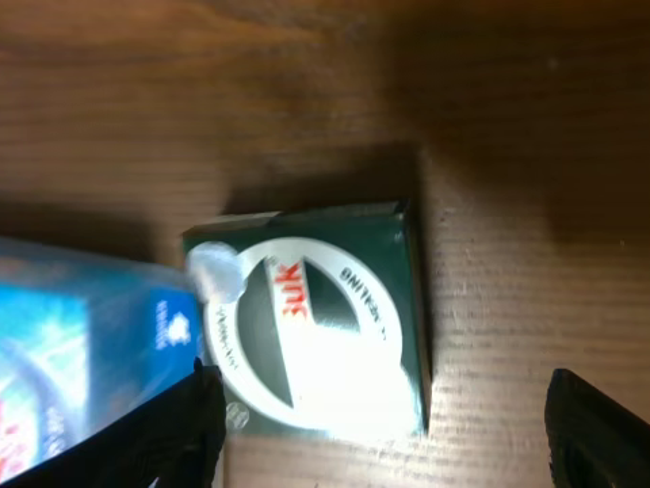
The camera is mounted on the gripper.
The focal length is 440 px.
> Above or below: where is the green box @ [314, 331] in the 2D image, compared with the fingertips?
above
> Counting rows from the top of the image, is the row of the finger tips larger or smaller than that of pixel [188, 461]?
smaller
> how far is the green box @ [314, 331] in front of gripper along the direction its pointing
about 2.5 cm
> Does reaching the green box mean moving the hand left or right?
left
